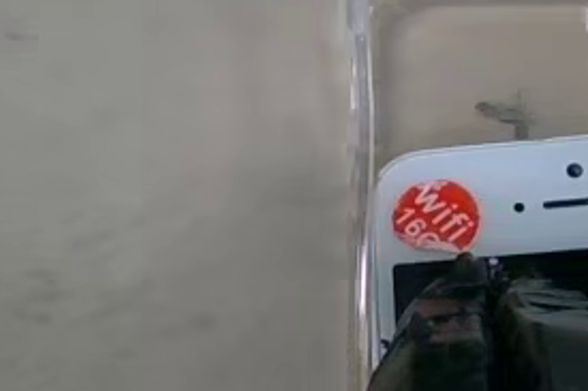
Edge to edge, the red round sticker spans 11 mm.
In this image, the depth of the red round sticker is roughly 106 mm.
